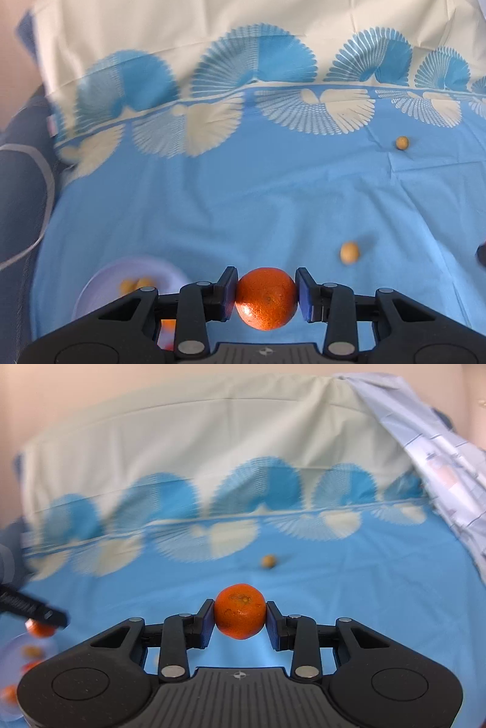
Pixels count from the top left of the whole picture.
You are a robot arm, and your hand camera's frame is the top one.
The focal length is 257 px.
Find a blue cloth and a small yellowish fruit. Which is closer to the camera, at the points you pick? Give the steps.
Blue cloth: at (240, 195), depth: about 39.3 cm
Small yellowish fruit: at (350, 252), depth: about 31.6 cm
Depths: 31.6 < 39.3
Closer to the camera: small yellowish fruit
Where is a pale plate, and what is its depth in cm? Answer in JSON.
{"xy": [103, 280], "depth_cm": 29.7}
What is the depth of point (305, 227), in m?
0.36
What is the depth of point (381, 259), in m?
0.32
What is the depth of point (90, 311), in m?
0.28
